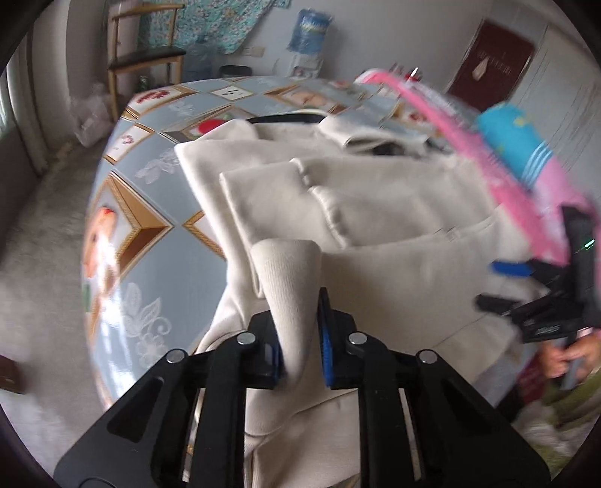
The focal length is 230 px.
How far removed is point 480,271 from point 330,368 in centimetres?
21.5

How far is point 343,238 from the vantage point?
0.556 feet

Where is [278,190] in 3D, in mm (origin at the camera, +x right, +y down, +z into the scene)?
(-19, -39, 180)

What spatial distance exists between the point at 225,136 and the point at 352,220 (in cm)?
15.9

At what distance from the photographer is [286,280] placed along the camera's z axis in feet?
0.276

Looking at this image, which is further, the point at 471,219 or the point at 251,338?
the point at 471,219

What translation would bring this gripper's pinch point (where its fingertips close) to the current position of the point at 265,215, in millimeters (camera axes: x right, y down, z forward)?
(-26, -52, 36)

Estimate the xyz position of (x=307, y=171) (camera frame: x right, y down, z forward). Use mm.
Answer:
(4, -61, 202)

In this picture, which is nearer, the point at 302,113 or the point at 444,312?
the point at 444,312

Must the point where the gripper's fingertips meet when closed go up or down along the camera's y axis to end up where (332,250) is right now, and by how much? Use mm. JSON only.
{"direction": "up", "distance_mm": 27}

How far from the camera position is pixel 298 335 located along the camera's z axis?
7.9cm

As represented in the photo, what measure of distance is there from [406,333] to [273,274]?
0.357ft

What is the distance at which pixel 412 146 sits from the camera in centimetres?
31.1

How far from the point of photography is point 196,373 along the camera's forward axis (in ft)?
0.208

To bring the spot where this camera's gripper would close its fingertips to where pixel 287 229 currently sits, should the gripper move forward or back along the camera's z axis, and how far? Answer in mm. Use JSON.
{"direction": "forward", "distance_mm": 34}

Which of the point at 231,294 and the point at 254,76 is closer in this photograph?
the point at 231,294

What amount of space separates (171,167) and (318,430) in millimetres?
245

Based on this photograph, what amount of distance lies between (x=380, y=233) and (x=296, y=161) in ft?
0.325

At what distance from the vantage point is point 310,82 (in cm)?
46.1

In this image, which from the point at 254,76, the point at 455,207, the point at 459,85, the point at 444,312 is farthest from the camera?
the point at 459,85

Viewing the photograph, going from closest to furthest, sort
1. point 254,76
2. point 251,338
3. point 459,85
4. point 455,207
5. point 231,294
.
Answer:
point 251,338 → point 231,294 → point 455,207 → point 254,76 → point 459,85

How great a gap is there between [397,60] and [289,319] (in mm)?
2652

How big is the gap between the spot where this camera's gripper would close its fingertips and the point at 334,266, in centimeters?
3.1

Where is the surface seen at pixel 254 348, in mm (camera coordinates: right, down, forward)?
(-17, 38, 73)

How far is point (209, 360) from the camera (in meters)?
0.069

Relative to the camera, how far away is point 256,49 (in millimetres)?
1307

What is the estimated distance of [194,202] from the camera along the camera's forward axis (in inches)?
7.03
